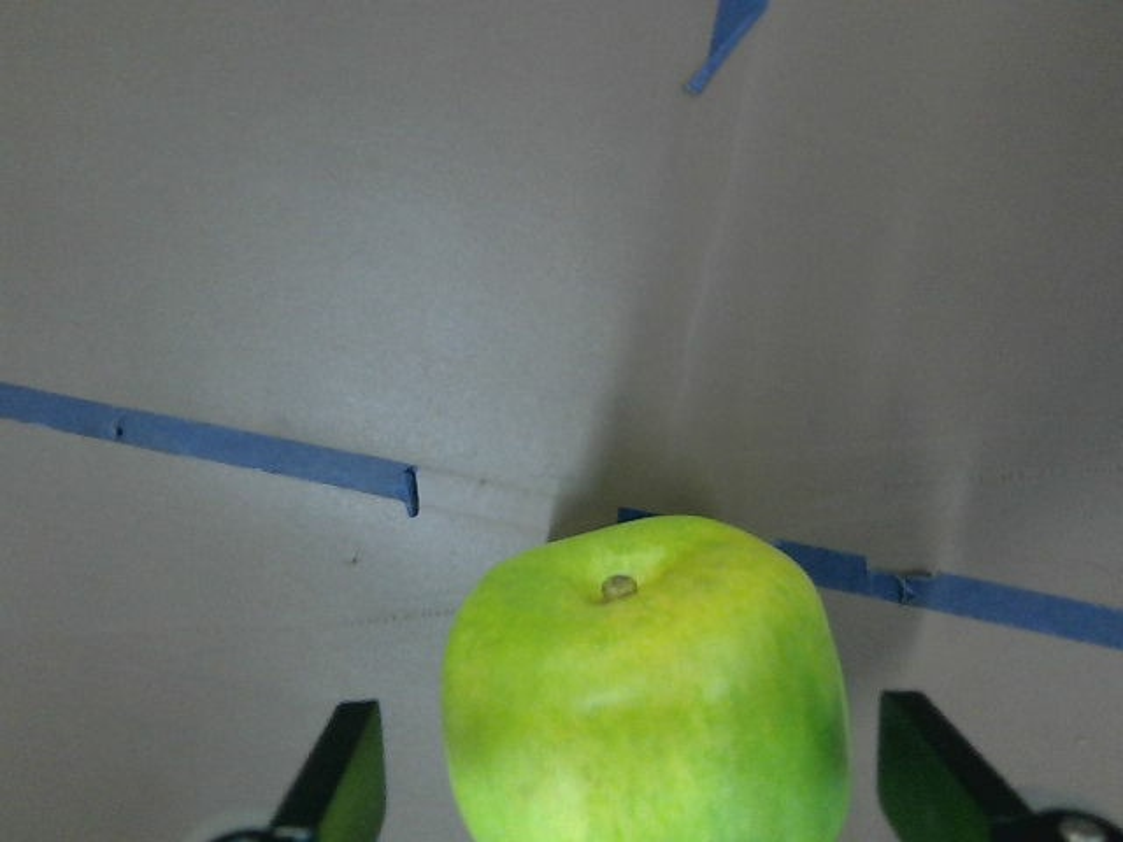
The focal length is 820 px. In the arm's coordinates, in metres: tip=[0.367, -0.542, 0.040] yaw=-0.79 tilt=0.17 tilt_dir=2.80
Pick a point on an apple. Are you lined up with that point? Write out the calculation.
Apple: pixel (646, 683)
Where the gripper would land: (625, 714)
Offset right in the picture ≈ 0.006 m
Offset up in the picture ≈ 0.020 m
Picture right, in the arm's axes = (cos(yaw), sin(yaw)) = (cos(-0.79), sin(-0.79)) = (0.704, -0.710)
Picture up, in the arm's axes = (-sin(yaw), cos(yaw)) = (0.710, 0.704)
Move = offset right * picture right + offset up * picture up = 0.006 * (0.704, -0.710) + 0.020 * (0.710, 0.704) = (0.018, 0.010) m
Goal = tip + move = (0.367, -0.542) + (0.018, 0.010) = (0.385, -0.532) m
Length of the move = sqrt(0.018^2 + 0.010^2) = 0.021 m
Lined up (within 0.02 m)? 0.021 >= 0.02, so no
